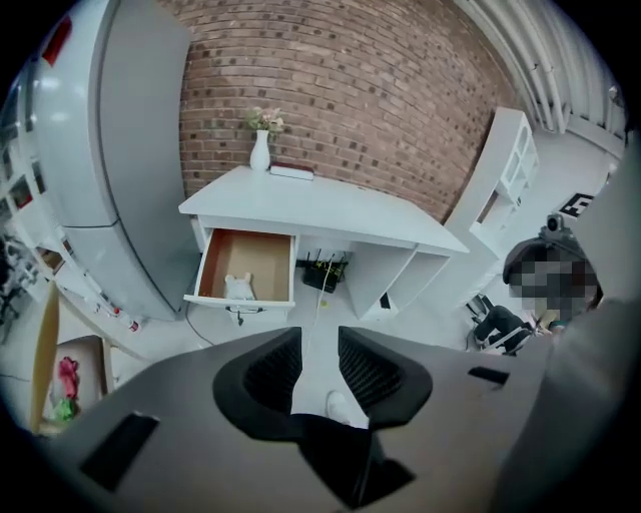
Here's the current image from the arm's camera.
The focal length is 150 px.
depth at pixel 420,289 (cm):
93.1
direct distance pixel 372,157–pixel 447,212 (cm):
109.1
lens-to-pixel 403,283 distance (cm):
107.9
pixel 290,253 depth (from camera) (cm):
52.2
more remote of pixel 442,255 and pixel 447,212:
pixel 447,212
